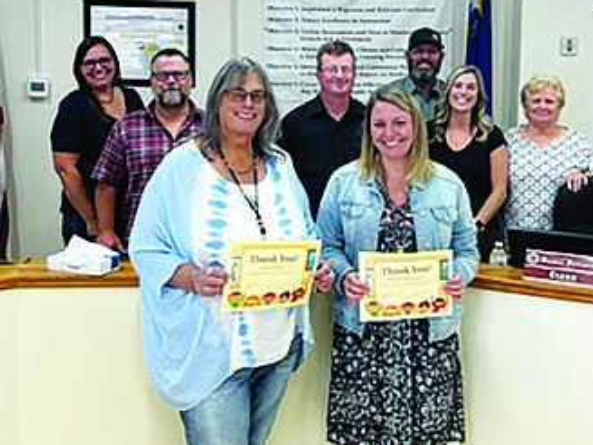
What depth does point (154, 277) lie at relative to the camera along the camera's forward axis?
1996 millimetres

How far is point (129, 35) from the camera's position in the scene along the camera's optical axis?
14.2ft

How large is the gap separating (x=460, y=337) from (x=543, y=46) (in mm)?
2436

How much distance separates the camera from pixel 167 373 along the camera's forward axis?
204cm

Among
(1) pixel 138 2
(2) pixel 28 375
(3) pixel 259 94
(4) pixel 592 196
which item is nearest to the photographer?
(3) pixel 259 94

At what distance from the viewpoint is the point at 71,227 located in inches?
140

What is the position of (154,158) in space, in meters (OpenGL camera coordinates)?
(-0.49, 0.22, -2.80)

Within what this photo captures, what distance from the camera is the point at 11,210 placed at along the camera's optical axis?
4487 millimetres

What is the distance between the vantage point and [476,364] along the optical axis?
247 cm

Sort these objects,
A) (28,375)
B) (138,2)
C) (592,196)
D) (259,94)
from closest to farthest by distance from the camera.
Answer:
(259,94)
(28,375)
(592,196)
(138,2)

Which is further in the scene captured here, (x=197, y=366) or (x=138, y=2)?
(x=138, y=2)

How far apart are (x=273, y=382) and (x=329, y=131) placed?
1.13 m

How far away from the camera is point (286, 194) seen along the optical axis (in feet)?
6.88

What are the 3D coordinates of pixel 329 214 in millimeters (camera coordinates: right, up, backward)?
(89, 24, -2217)

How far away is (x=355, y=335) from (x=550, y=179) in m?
1.29

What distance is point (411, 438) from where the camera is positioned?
87.3 inches

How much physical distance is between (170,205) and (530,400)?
3.93 ft

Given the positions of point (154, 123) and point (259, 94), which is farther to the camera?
point (154, 123)

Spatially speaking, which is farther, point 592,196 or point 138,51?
point 138,51

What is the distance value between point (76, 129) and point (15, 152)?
142cm

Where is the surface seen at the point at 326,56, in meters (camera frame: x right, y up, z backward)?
(0.11, 0.60, -2.96)

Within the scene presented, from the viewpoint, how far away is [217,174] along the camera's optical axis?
202cm

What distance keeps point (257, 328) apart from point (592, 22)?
3.16 metres
